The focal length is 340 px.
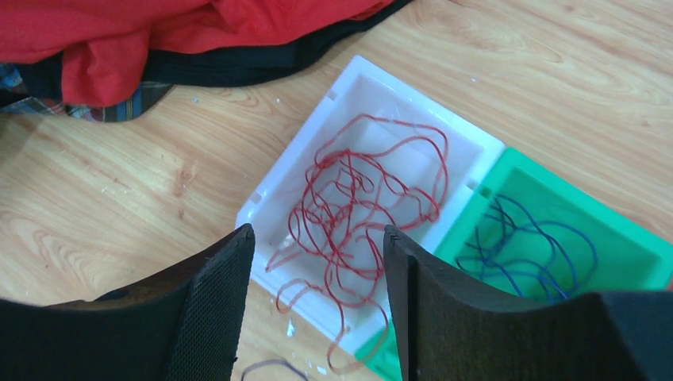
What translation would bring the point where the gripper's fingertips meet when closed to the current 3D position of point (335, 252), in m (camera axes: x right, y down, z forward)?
(0.008, 0.036, 0.146)

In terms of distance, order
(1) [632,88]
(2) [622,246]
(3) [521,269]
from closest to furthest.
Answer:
(2) [622,246] → (3) [521,269] → (1) [632,88]

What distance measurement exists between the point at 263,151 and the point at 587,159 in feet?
0.943

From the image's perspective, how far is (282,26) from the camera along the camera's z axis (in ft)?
0.990

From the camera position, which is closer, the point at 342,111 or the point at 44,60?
the point at 342,111

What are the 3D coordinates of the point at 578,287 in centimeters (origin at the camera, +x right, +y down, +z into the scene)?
(18.2, 7.3, 24.9)

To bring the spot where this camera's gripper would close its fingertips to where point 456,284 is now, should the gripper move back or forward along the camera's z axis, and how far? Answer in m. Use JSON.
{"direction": "back", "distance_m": 0.067}

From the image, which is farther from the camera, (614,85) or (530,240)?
(614,85)

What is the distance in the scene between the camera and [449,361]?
0.066m

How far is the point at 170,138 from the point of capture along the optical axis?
329mm

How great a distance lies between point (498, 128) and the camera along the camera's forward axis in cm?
30.3

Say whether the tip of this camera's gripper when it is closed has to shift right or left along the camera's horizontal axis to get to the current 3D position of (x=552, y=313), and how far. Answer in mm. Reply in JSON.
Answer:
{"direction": "right", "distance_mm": 32}

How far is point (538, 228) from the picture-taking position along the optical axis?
0.261 meters

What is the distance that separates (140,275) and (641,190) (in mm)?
445

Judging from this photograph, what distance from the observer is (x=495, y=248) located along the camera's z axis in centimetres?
28.3

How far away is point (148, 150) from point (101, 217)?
7.7cm

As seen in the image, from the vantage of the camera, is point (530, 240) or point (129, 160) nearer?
point (530, 240)

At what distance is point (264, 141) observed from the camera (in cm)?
32.0

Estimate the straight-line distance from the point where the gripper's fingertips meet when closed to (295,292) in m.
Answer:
0.123

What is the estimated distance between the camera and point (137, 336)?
5.8 centimetres

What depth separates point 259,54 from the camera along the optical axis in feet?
1.002

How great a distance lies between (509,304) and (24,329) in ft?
0.241

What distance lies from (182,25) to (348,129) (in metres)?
0.184

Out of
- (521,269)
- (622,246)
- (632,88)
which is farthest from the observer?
(632,88)

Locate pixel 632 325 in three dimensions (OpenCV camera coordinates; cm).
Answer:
(2.8, 1.3, 3.2)

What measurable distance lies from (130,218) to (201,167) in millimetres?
82

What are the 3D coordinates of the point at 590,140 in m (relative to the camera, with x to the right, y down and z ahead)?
(0.224, -0.042, 0.295)
